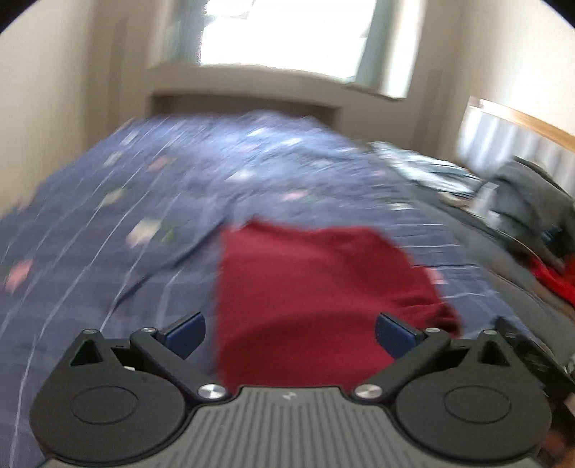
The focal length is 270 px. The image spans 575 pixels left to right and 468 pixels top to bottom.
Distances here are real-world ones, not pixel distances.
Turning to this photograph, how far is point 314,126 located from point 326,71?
1311mm

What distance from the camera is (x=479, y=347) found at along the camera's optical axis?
7.1 cm

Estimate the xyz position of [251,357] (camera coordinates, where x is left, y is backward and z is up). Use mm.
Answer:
(31, -194, -84)

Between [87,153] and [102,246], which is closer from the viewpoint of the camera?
[102,246]

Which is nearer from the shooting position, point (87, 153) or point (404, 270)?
point (404, 270)

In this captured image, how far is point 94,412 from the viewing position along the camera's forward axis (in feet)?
0.135

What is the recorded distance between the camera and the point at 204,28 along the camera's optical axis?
59.29 inches

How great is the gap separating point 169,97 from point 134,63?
0.415 metres

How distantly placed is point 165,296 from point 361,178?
1.872 ft

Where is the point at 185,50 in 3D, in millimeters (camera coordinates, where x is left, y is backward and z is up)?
(853, -1587, 1607)

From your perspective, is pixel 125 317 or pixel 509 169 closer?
pixel 125 317

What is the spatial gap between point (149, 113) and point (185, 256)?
5.732 ft

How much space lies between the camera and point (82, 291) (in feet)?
0.790

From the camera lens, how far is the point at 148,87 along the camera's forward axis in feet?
4.527

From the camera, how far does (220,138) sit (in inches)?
33.52

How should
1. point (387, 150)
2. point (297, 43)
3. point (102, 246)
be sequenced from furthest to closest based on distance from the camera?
1. point (297, 43)
2. point (387, 150)
3. point (102, 246)

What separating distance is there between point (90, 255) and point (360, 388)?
372 mm

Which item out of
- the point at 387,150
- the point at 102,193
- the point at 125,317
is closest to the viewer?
the point at 125,317

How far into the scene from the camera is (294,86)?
1588mm

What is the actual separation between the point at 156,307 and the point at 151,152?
569 millimetres

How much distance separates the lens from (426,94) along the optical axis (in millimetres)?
1696

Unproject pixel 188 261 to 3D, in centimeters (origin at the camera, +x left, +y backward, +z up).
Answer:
(13.1, -32.4, -1.6)

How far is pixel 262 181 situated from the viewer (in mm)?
558
